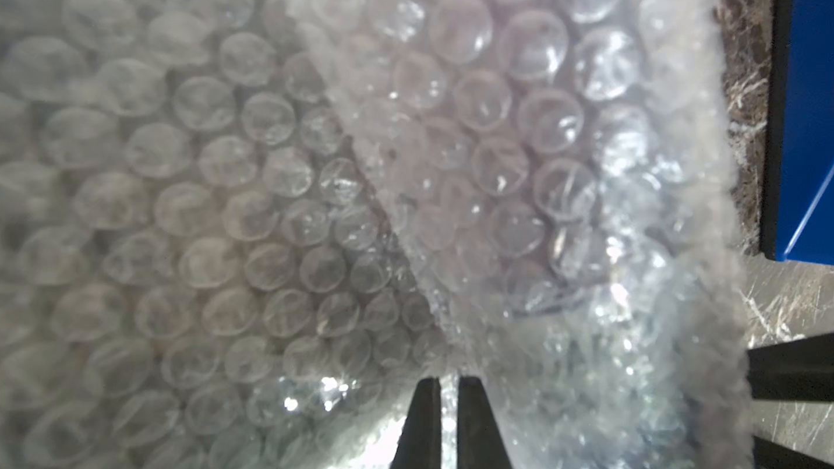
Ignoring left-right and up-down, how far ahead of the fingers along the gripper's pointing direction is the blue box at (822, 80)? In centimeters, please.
12.6 centimetres.
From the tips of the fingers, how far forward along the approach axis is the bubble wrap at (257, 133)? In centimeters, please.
1.1 centimetres.
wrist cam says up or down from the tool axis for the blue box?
Up.
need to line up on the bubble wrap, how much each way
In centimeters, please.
Left: 3.8 centimetres, up: 6.1 centimetres.
